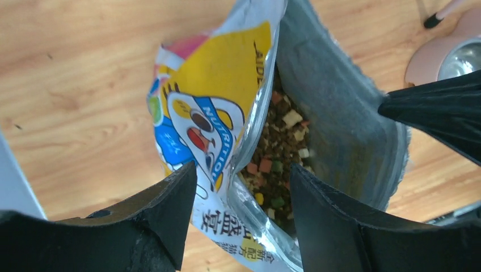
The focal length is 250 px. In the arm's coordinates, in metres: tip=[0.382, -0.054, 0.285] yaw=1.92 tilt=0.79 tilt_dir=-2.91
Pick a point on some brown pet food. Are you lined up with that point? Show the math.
Brown pet food: pixel (281, 150)
Where the gripper would land, going straight down: (224, 130)
Offset right in the picture ~ 0.063 m
Offset up in the picture ~ -0.012 m
Picture right, in the arm's axes = (cos(yaw), sin(yaw)) = (cos(1.92), sin(1.92)) = (-0.342, 0.940)
Picture up, in the arm's axes = (-sin(yaw), cos(yaw)) = (-0.940, -0.342)
Move = offset right * picture right + offset up * picture up = 0.063 * (-0.342, 0.940) + (-0.012) * (-0.940, -0.342) = (-0.010, 0.063) m
Goal = tip + move = (0.382, -0.054) + (-0.010, 0.063) = (0.372, 0.009) m
Distance to move = sqrt((-0.010)**2 + 0.063**2) = 0.064 m
Lined up (within 0.02 m)? 0.064 >= 0.02, so no
